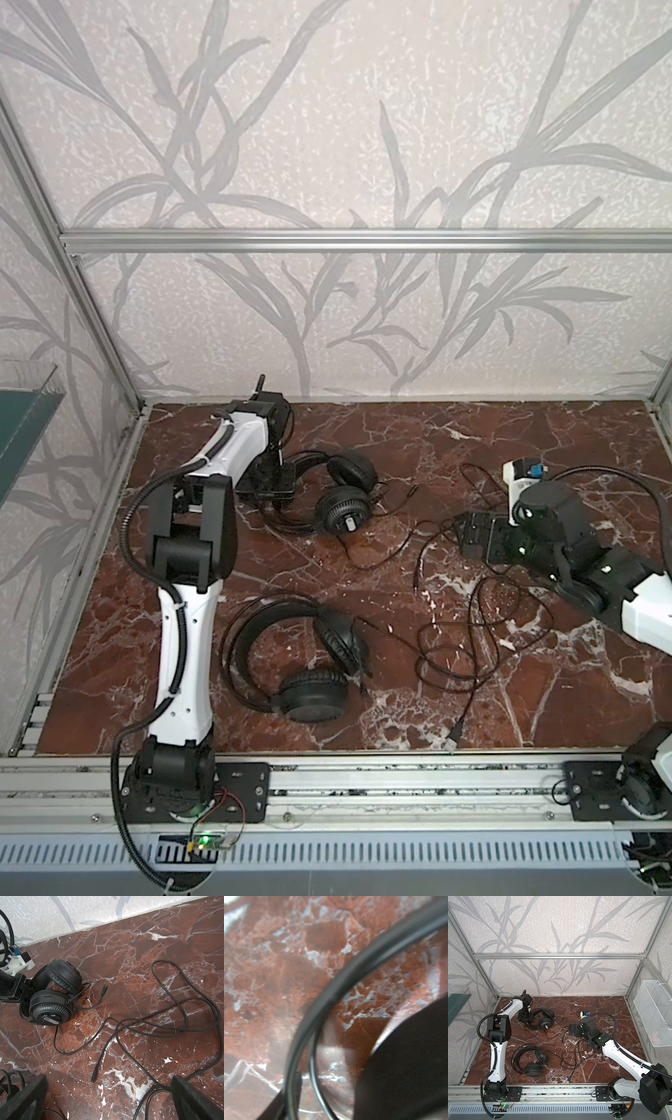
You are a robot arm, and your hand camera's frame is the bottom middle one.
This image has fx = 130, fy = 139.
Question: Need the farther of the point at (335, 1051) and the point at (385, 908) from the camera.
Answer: The point at (335, 1051)

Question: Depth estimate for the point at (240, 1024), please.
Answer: 9cm

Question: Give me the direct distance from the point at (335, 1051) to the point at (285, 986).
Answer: 5cm

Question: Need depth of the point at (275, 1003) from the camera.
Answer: 8cm

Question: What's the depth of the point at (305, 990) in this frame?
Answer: 7cm

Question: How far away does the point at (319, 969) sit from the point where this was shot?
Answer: 7cm

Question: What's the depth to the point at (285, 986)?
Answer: 7cm

